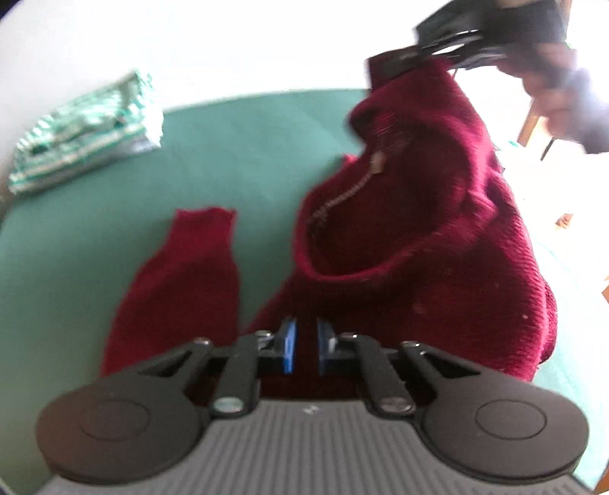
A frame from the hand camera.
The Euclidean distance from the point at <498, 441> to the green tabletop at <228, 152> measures 36.3 cm.
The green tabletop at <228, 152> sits 33.0 cm from the camera.
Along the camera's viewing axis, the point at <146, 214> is 24.8 cm out.
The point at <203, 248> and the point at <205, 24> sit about 42.1 cm from each other.
